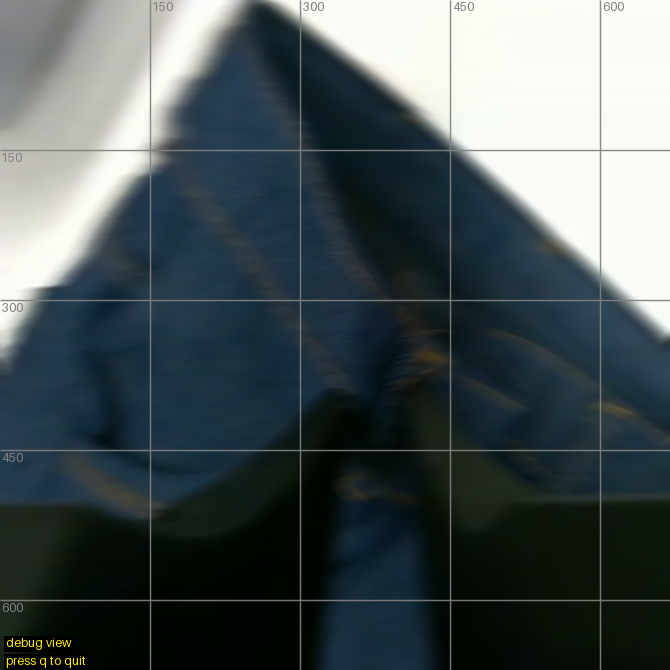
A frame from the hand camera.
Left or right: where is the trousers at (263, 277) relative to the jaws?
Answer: Left
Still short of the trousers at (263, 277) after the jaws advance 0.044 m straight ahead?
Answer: Yes
